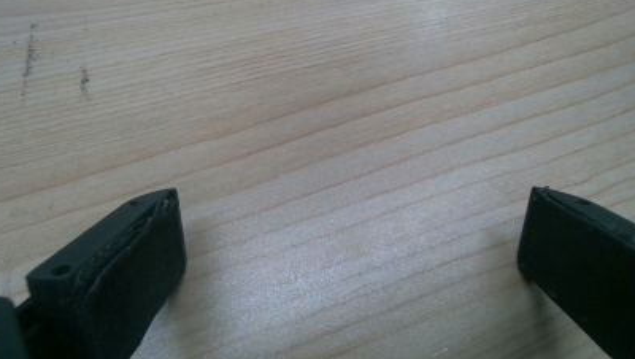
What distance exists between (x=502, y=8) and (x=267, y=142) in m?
0.118

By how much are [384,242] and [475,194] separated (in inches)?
1.38

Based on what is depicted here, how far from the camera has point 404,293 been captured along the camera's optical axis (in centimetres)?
10.0

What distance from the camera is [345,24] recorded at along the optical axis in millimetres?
144

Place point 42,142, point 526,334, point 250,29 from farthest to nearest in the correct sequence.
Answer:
point 250,29, point 42,142, point 526,334

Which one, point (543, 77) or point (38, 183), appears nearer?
point (38, 183)

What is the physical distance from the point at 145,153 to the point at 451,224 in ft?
0.343

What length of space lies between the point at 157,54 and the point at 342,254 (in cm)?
10.6

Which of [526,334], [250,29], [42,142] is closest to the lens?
[526,334]

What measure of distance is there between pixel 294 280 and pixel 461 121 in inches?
3.19

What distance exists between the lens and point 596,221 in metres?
0.063

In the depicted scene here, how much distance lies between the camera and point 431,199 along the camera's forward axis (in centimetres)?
11.3

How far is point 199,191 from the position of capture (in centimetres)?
11.2

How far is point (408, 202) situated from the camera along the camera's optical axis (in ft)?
0.367

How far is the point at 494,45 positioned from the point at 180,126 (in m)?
0.127

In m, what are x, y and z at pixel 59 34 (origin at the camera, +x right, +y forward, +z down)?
(-0.106, 0.140, -0.060)

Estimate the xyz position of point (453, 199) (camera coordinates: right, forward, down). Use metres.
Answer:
(0.044, 0.113, 0.007)

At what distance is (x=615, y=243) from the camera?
0.059 m

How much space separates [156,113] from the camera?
0.407ft

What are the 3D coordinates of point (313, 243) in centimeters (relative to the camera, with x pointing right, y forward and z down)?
(-0.1, 10.6, 2.0)

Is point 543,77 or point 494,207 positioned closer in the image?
point 494,207

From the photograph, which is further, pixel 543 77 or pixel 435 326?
pixel 543 77

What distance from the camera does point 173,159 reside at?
11.7 centimetres
